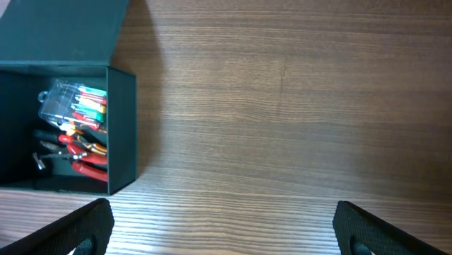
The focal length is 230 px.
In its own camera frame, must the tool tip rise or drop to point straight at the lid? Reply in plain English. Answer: Direction: up.
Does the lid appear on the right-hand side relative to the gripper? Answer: no
